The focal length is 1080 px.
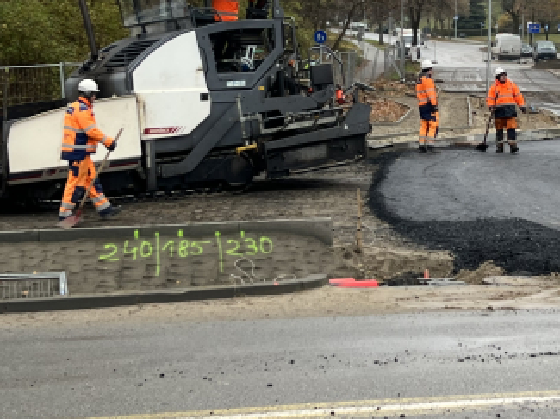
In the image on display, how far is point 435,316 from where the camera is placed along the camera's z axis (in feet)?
28.0

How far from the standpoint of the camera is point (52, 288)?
9.95 m

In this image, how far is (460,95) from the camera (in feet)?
144

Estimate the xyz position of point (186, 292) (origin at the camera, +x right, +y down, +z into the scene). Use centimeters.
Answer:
(-77, 68, 929)

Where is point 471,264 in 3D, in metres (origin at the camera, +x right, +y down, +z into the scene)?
(1.94, 0.56, 10.94)

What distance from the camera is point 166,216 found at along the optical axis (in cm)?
1393

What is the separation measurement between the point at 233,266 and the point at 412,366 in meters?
3.95

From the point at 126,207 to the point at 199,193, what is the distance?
4.86ft

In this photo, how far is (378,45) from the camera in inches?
2771

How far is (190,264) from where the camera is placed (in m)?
10.6

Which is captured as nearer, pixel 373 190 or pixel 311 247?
pixel 311 247

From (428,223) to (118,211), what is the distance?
4034 millimetres

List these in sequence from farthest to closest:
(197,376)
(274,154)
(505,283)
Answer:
1. (274,154)
2. (505,283)
3. (197,376)

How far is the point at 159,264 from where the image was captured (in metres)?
10.6

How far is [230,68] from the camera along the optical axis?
15.6 m

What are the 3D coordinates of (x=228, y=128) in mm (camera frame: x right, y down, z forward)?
(-728, -1159, 15484)

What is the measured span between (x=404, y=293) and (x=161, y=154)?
20.6 feet

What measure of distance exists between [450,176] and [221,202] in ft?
14.9

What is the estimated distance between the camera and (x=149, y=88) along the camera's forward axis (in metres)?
14.8

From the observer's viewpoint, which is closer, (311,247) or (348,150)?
(311,247)

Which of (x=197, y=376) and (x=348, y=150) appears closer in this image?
(x=197, y=376)

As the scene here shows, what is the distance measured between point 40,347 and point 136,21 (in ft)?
31.2

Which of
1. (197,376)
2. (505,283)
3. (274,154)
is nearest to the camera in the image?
(197,376)
